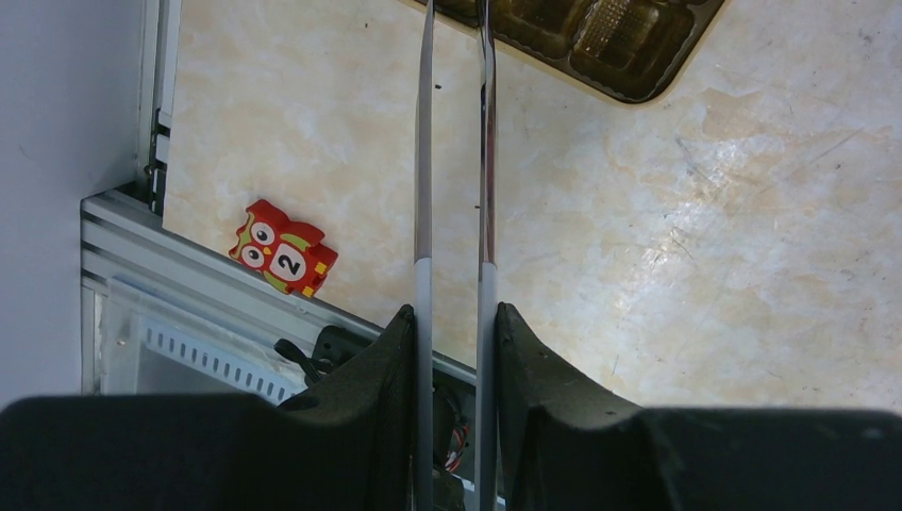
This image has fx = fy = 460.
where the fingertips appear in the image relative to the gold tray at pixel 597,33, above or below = below
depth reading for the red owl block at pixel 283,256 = 33.0cm
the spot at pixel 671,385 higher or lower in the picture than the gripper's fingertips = lower
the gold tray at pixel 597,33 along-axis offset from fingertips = 16.6cm
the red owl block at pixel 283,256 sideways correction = left: 12.6cm
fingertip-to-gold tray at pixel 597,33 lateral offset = right: 7.4cm
